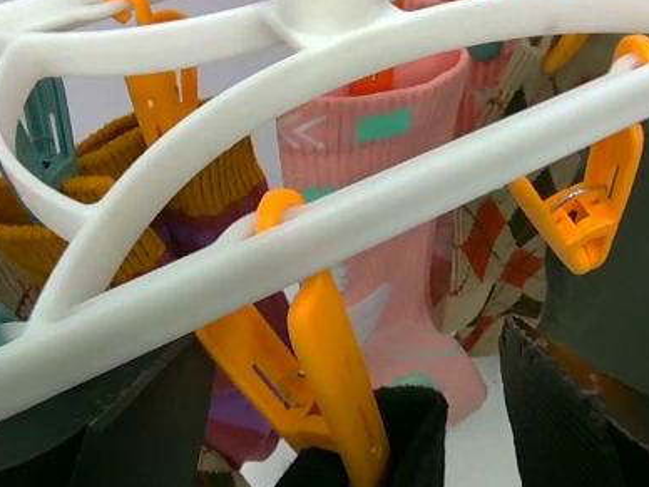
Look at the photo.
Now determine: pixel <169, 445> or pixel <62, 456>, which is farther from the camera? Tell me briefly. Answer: Looks like pixel <169, 445>.
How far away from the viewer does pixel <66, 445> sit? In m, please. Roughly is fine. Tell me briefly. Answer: 0.08 m, roughly.
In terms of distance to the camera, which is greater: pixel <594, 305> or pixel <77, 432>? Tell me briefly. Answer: Probably pixel <594, 305>.
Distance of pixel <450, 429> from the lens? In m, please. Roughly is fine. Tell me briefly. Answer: It's 0.58 m away.
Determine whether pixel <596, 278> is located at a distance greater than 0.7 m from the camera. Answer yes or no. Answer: No
